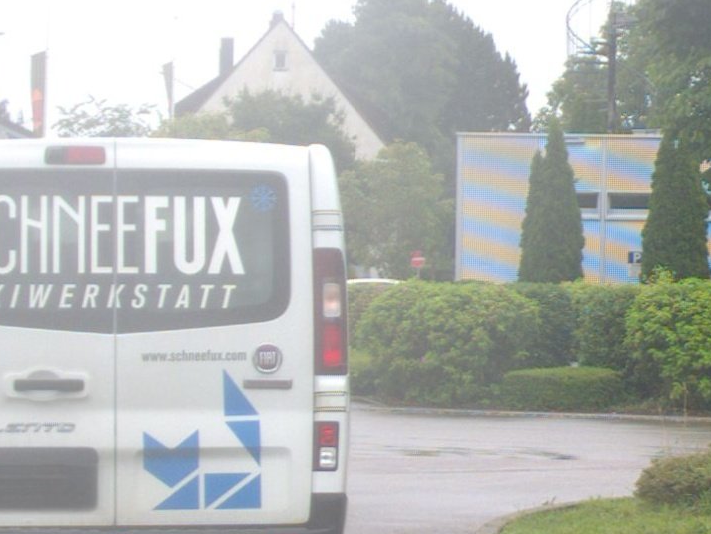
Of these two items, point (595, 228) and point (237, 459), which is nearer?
point (237, 459)

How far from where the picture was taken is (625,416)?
45.2m

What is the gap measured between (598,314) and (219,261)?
3620cm

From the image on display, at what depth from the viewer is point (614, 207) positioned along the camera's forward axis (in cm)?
5730

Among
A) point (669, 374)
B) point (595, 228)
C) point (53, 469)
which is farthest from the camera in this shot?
point (595, 228)

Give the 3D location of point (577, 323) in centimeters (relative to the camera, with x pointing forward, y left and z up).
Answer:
(4854, -315, -80)

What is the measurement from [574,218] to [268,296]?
1749 inches

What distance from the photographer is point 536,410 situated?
145 feet

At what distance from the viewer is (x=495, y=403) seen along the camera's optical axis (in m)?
45.9

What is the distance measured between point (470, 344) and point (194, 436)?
1317 inches

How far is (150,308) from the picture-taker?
509 inches

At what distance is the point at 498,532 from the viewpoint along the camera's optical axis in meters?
18.9

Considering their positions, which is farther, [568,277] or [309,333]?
[568,277]

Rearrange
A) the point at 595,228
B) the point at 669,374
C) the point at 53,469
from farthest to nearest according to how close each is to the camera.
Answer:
the point at 595,228
the point at 669,374
the point at 53,469

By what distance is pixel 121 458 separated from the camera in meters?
12.9

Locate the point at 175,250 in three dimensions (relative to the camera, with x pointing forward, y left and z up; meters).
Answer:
(12.87, 0.68, 0.06)

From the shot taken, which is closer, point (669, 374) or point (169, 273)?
point (169, 273)

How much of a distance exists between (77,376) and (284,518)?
3.10 feet

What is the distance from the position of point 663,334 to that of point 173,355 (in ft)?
107

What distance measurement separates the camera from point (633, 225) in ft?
197

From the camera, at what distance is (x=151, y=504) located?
42.3 feet

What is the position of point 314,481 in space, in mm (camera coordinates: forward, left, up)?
(12969, 156, -808)

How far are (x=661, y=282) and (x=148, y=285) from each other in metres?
39.7
